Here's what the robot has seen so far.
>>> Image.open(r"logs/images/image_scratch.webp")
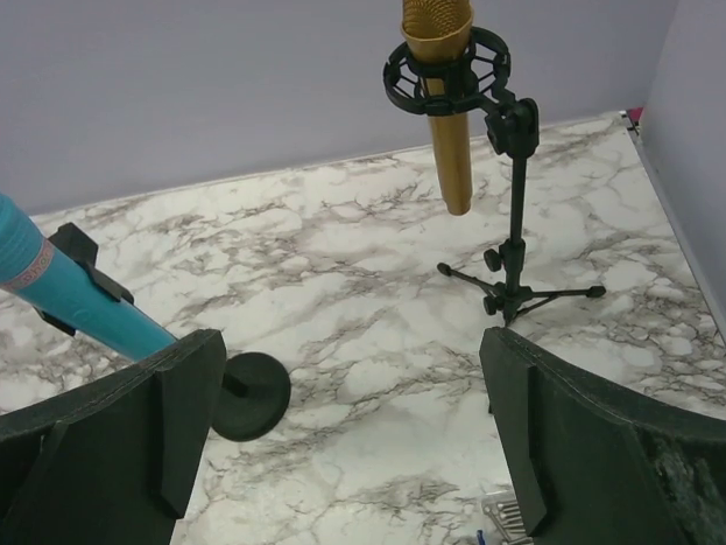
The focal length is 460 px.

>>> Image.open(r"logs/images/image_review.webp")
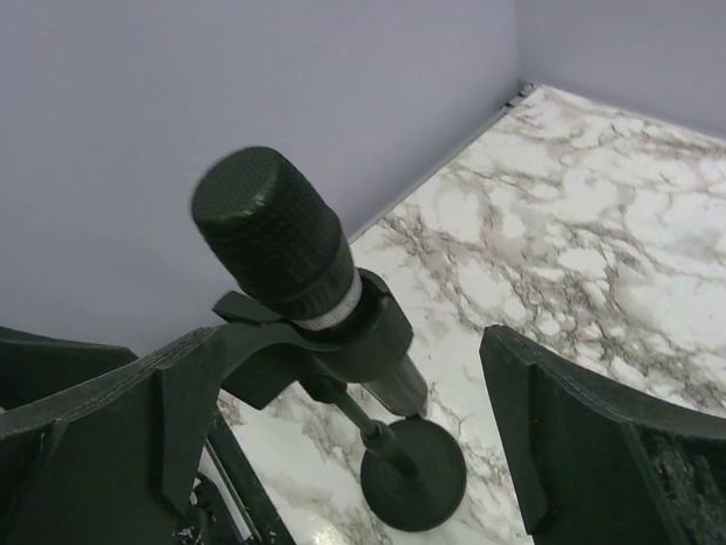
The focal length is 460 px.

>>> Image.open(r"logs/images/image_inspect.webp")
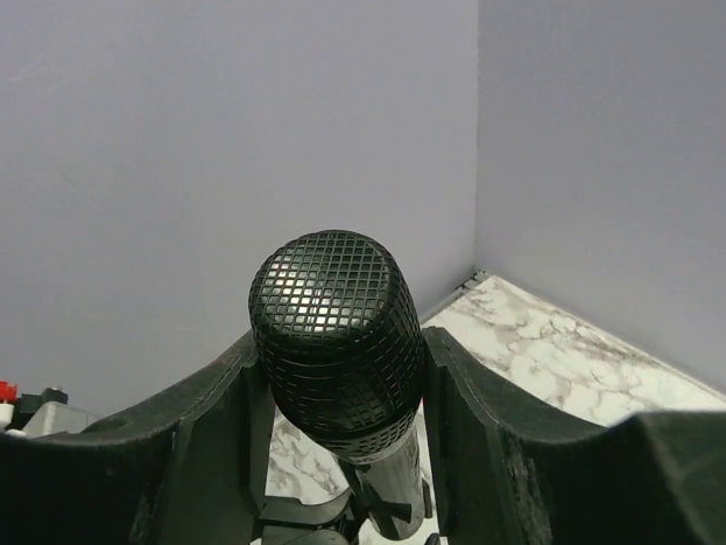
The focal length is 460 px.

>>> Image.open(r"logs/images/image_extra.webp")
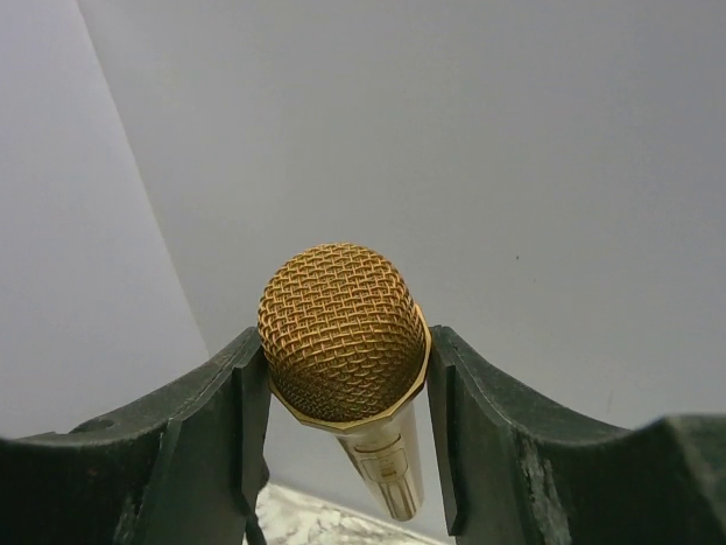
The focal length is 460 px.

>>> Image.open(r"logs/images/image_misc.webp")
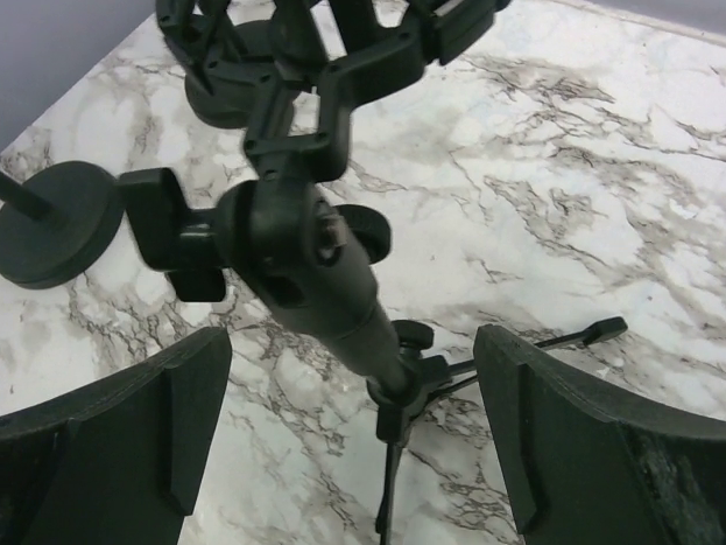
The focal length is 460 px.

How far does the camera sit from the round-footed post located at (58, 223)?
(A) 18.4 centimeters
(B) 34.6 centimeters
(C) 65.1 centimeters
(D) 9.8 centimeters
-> (B)
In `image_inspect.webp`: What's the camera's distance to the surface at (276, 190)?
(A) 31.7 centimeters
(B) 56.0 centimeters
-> (B)
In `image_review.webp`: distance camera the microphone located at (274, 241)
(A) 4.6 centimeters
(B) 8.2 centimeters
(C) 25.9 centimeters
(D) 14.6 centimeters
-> (D)
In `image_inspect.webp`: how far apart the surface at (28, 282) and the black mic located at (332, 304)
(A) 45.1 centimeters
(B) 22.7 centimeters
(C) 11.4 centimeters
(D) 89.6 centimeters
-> (A)
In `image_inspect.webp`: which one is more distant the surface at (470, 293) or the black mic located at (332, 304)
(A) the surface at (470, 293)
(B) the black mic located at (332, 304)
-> (A)
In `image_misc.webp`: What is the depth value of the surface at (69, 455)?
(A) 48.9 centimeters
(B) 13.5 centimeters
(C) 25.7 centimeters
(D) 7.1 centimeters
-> (D)
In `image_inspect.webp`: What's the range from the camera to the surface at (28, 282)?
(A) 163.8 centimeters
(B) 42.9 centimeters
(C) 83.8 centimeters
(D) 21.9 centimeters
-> (B)
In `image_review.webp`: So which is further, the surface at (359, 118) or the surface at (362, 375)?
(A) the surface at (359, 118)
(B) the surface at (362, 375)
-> (A)
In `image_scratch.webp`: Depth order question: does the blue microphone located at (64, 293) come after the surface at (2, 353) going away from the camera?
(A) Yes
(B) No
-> (B)
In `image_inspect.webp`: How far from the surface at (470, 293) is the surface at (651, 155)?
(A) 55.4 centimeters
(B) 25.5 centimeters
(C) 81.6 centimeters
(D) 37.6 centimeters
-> (D)
